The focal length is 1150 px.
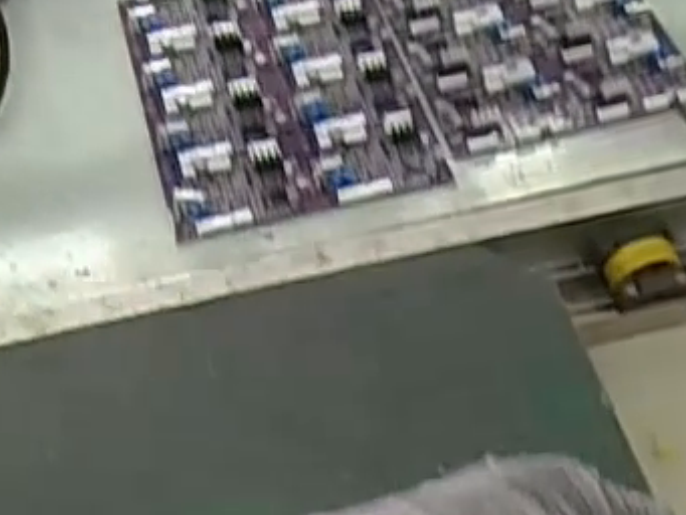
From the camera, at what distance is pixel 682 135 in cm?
79.0

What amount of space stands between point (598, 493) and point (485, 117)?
1.499 ft

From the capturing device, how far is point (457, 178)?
0.764m

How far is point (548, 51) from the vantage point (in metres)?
0.833

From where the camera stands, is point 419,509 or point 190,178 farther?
point 190,178

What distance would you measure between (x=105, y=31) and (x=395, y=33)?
21.5cm

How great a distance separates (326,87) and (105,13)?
18.6cm

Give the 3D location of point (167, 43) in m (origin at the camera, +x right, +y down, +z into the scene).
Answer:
(-0.129, -0.158, 0.841)

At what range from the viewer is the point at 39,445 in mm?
646

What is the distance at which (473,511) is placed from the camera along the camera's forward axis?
1.092 ft

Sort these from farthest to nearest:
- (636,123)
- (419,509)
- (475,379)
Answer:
(636,123) → (475,379) → (419,509)

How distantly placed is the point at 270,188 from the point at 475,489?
0.437m

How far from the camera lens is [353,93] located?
2.650ft

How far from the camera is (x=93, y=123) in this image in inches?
31.39

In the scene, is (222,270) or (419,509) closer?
(419,509)

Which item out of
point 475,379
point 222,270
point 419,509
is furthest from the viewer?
point 222,270

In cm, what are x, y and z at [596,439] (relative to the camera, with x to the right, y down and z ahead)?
(13.8, 9.9, 63.8)

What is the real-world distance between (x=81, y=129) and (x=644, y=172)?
38.8 cm

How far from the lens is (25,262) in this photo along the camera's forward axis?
728 mm

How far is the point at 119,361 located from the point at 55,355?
0.041 m

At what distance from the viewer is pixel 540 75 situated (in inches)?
32.23

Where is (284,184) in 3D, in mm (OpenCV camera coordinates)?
(-39, -48, 758)

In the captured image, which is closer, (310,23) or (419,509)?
(419,509)
